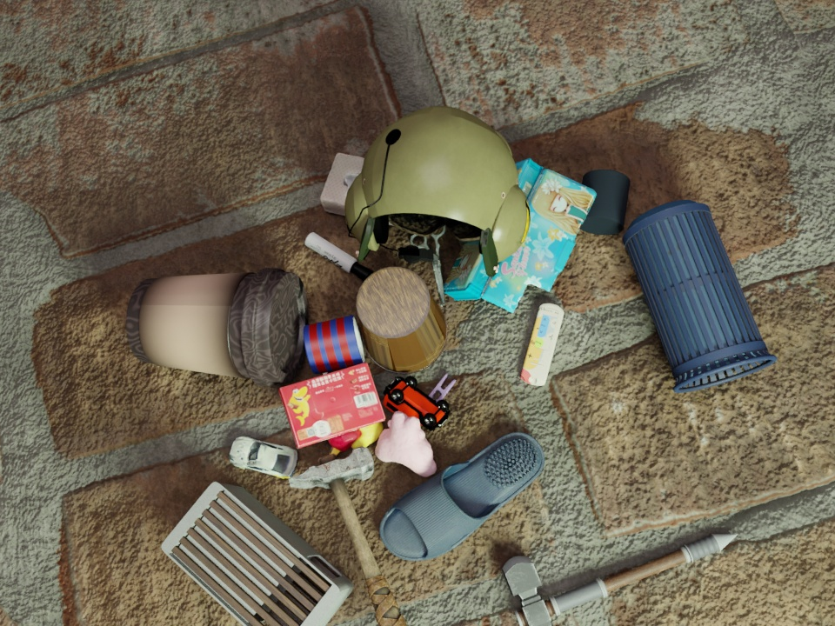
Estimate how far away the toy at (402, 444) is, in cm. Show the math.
Opposite edges: (376, 445), (437, 468)
Physical size across the view ≈ 9.3 cm
Apparent size = √((437 - 376)² + (468 - 445)²) = 65 px
Focal length ≈ 800 px
Distance = focal length × physical size / apparent size = 800 × 9.3 / 65 = 114.5 cm
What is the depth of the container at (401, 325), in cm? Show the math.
Opposite edges: (401, 267), (401, 372)
Physical size across the view ≈ 15.1 cm
Apparent size = 372 - 267 = 105 px
Distance = focal length × physical size / apparent size = 800 × 15.1 / 105 = 115.0 cm
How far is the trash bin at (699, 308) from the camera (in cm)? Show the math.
Opposite edges: (665, 203), (727, 380)
Physical size across the view ≈ 26.6 cm
Apparent size = √((727 - 665)² + (380 - 203)²) = 188 px
Distance = focal length × physical size / apparent size = 800 × 26.6 / 188 = 113.2 cm
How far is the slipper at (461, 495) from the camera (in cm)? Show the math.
Opposite edges: (387, 549), (541, 446)
Physical size across the view ≈ 25.8 cm
Apparent size = √((541 - 387)² + (549 - 446)²) = 185 px
Distance = focal length × physical size / apparent size = 800 × 25.8 / 185 = 111.6 cm
